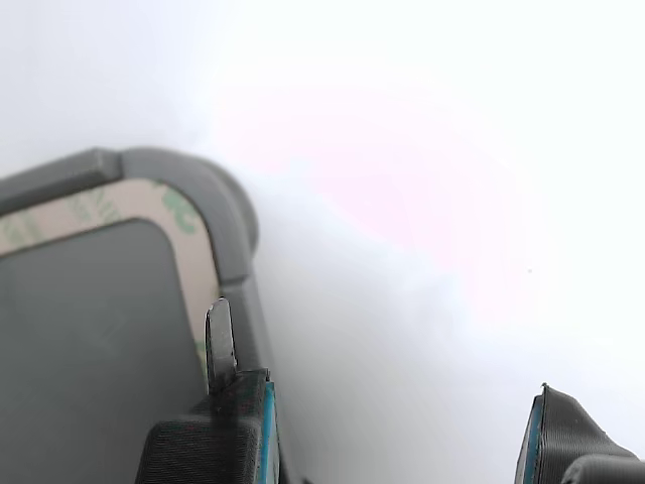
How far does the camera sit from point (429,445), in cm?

Approximately 26.7 cm.

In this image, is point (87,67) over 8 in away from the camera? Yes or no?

yes

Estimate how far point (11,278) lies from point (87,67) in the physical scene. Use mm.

Best guess: 94 mm.

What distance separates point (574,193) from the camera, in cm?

I'd estimate 25.7 cm.

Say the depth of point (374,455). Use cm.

About 26.7 cm from the camera.

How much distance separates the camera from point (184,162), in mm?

199 mm or so.

